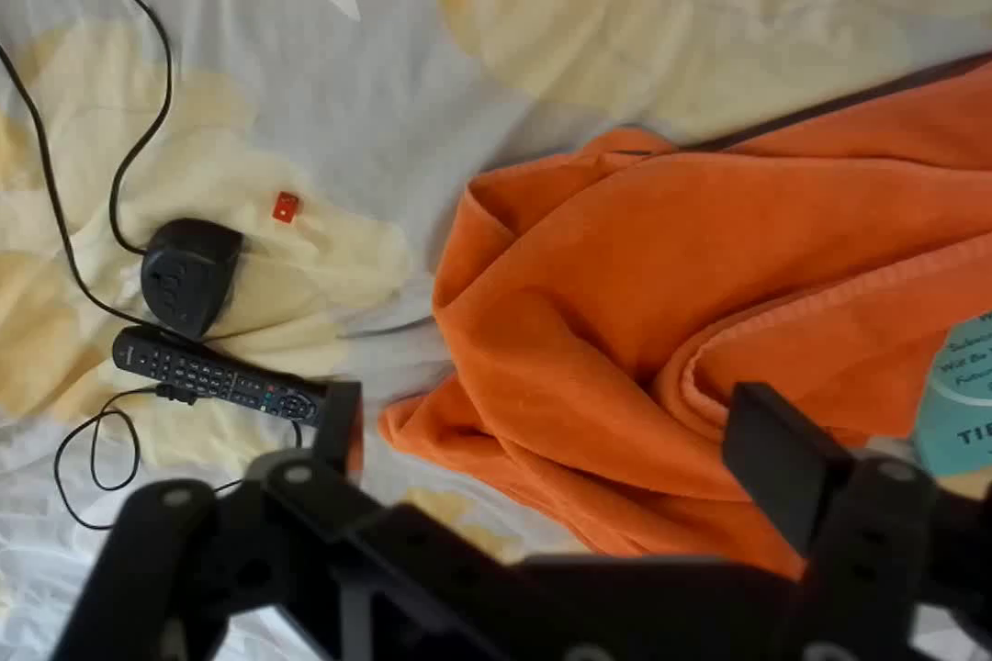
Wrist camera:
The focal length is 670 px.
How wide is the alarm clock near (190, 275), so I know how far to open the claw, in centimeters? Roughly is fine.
7 cm
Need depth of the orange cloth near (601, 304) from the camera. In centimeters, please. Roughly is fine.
47 cm
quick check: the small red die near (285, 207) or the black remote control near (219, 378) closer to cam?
The small red die
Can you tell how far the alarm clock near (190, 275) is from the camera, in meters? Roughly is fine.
0.53 m
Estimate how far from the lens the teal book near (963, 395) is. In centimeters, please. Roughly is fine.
50 cm
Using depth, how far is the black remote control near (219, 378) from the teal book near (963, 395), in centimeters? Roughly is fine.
59 cm
